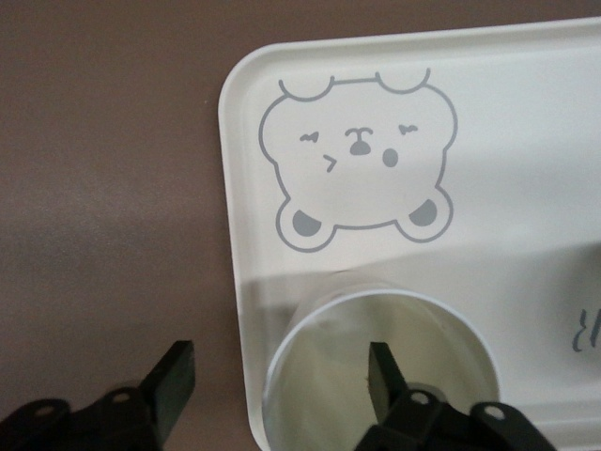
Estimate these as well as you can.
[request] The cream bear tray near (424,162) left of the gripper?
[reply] No
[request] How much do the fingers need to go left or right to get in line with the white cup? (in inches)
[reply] 0.7 to the right
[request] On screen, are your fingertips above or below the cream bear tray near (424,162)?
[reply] Below
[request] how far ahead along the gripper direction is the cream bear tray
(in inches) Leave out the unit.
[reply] 1.4
